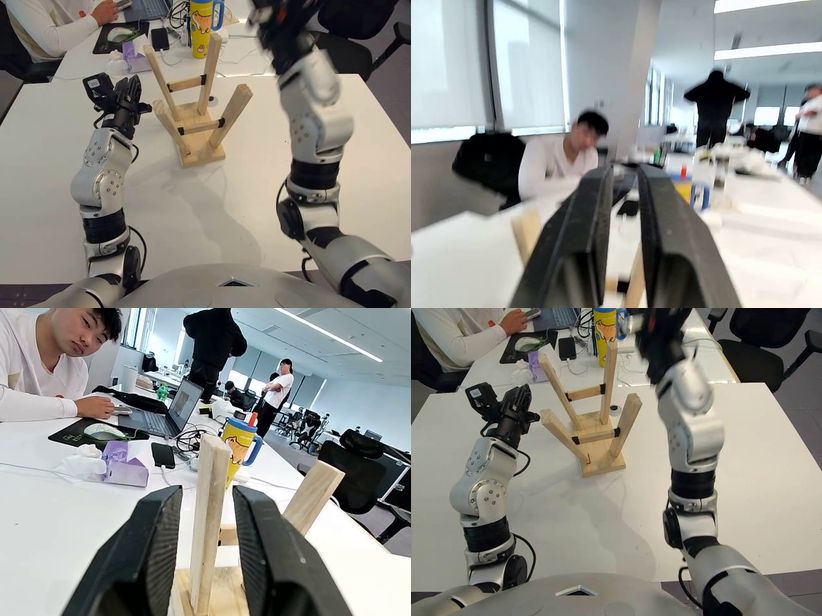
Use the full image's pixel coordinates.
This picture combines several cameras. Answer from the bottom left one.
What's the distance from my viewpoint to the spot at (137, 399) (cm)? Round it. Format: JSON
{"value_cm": 122}
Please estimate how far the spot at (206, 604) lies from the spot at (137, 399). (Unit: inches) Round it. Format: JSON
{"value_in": 47}
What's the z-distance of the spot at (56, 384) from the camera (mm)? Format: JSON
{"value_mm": 855}
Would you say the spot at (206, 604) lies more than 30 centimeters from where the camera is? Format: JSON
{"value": false}
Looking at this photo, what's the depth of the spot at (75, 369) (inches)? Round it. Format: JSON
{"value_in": 37}
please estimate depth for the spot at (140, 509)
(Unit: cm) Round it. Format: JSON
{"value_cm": 7}
